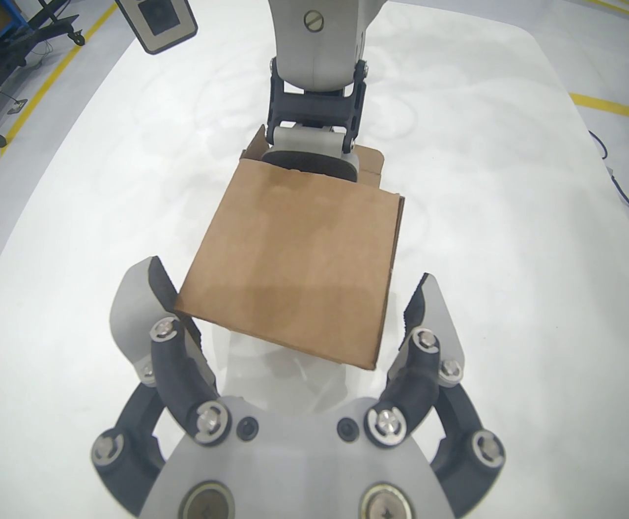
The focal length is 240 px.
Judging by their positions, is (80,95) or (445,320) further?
(80,95)

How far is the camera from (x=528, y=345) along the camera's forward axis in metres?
0.162

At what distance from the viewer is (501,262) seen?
0.185m

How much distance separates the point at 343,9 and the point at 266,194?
79 millimetres

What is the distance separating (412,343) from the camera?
8.2cm

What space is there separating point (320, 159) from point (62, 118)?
186.0 cm

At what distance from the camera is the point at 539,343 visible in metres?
0.162

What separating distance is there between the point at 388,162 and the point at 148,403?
0.243 m

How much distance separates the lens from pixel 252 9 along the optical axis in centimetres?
31.9

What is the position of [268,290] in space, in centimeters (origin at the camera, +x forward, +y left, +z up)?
(9.1, 1.2, -1.0)

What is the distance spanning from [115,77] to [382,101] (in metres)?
0.328

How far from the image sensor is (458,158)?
0.733 feet

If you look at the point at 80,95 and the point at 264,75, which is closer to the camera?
the point at 264,75

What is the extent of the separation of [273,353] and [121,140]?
263mm

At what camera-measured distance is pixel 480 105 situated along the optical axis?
25.0 centimetres

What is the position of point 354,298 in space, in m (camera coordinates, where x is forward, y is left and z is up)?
(0.092, -0.021, -0.014)

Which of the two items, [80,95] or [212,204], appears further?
[80,95]

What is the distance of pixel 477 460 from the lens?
5.7cm

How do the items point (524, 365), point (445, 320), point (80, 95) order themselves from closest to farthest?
point (445, 320) → point (524, 365) → point (80, 95)

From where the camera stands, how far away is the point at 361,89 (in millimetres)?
112

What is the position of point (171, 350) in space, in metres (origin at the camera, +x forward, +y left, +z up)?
(0.072, 0.040, -0.027)

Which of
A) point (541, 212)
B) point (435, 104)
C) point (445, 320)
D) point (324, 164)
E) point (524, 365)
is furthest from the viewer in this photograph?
point (435, 104)

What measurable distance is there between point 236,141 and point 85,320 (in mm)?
201
